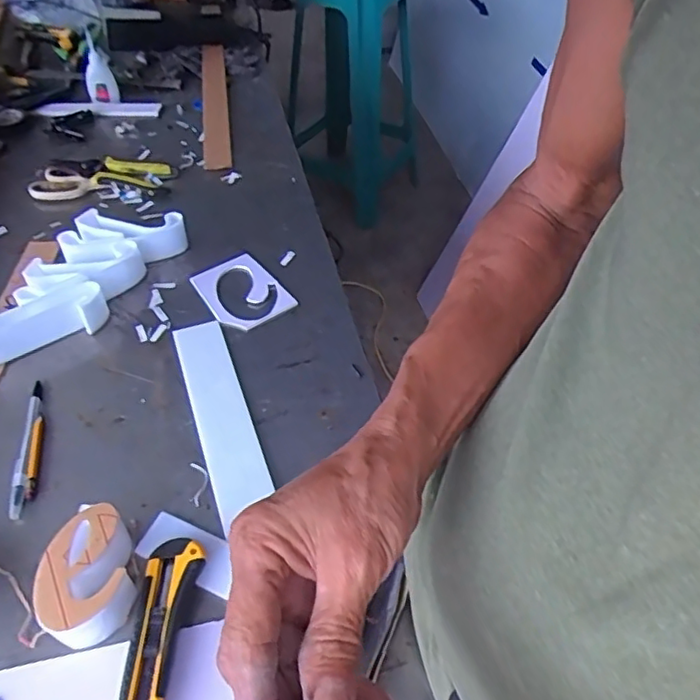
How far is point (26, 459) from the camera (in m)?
0.556
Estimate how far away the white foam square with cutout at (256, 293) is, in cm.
70.3
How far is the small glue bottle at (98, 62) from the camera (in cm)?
97.3
